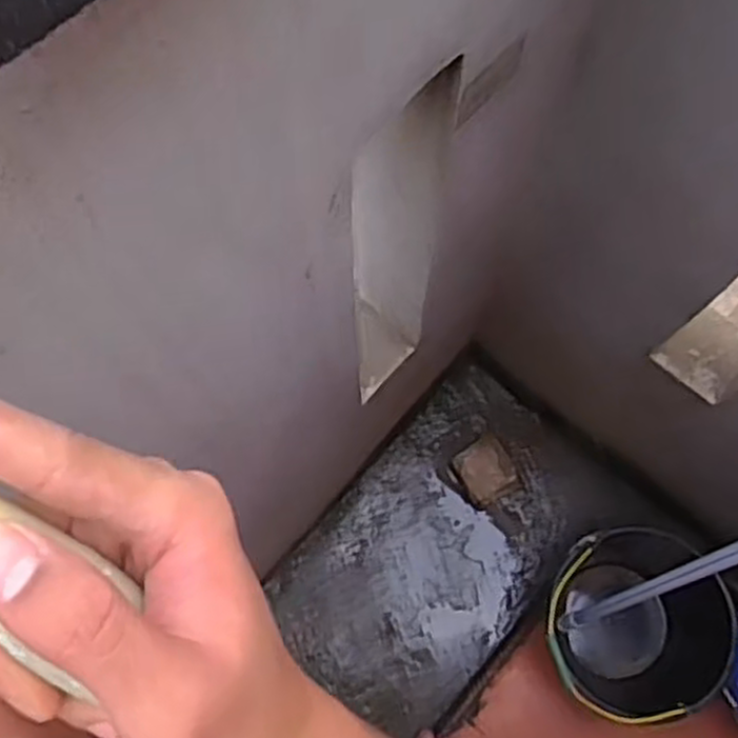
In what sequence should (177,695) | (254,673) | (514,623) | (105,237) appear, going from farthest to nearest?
(514,623) → (105,237) → (254,673) → (177,695)

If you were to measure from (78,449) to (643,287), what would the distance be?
90.0cm

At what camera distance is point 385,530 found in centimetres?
156.1

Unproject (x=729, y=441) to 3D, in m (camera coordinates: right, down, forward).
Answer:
(0.485, 0.098, 1.120)

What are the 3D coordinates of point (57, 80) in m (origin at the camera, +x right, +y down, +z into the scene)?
(-0.096, -0.088, 0.254)

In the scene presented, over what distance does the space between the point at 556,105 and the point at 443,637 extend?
101.9 cm

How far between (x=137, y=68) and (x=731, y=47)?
0.518m

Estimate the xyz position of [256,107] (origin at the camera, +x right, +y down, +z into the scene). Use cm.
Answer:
(-4.8, -11.2, 35.7)

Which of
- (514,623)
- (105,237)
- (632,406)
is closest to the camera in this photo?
(105,237)

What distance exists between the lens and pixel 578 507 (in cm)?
155.5

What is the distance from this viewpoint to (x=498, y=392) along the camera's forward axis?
1657mm

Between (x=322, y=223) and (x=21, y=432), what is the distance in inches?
14.05

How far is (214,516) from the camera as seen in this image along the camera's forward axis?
217mm

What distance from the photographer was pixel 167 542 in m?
0.210

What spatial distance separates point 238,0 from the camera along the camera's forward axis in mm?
299

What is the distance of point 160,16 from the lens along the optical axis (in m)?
0.271

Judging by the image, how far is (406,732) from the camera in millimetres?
1438

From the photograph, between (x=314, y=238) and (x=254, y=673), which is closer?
(x=254, y=673)

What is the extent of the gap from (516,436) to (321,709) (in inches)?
55.44

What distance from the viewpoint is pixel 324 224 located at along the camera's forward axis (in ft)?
1.716

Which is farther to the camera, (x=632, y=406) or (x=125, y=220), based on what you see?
(x=632, y=406)

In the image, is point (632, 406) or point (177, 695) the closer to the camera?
point (177, 695)

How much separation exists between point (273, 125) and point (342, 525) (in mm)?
1254
